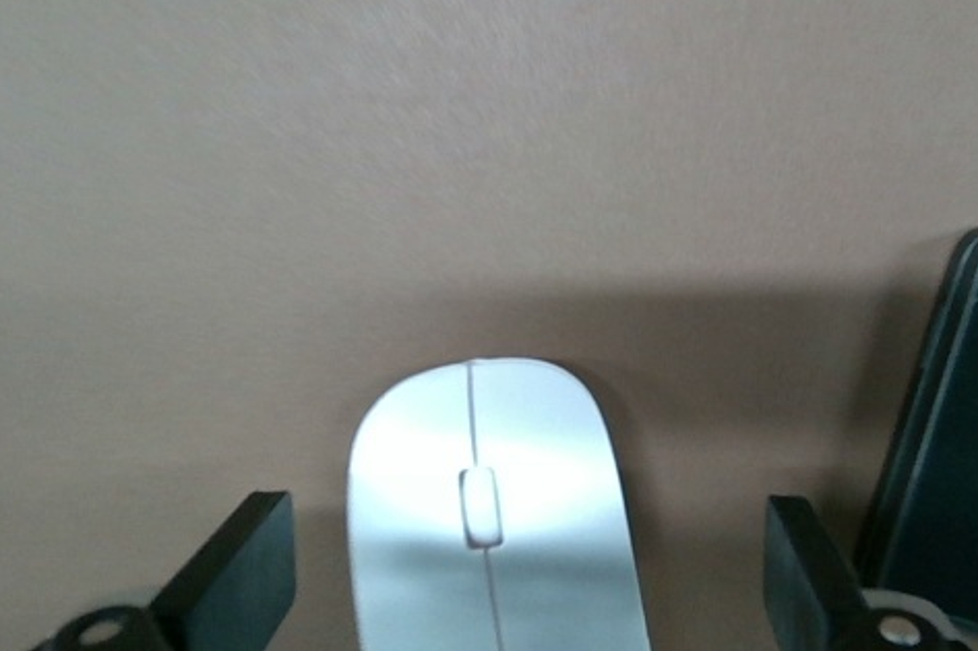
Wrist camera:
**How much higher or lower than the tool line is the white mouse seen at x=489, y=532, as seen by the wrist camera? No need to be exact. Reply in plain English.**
3 millimeters down in the tool frame.

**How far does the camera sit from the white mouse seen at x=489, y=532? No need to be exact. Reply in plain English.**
Depth: 163 millimeters.

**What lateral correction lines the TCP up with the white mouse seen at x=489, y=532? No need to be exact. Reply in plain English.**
Something like 9 millimeters to the left.

